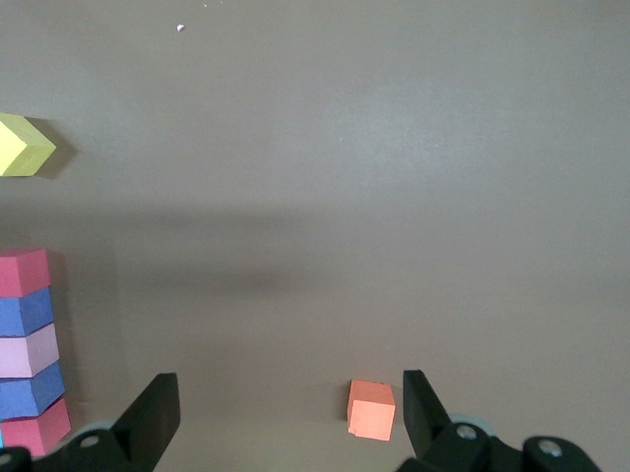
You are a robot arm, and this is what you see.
From the end effector fingertips to the orange block at (x=372, y=410) it is forty-five centimetres.
